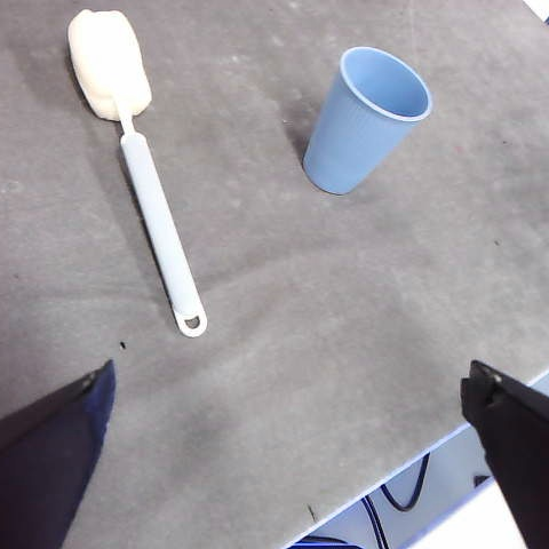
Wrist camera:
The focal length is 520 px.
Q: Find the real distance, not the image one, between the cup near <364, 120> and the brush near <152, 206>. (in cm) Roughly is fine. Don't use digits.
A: seventeen centimetres
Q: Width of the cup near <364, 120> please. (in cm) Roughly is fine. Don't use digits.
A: seven centimetres
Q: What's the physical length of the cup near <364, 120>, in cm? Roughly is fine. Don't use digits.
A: twelve centimetres
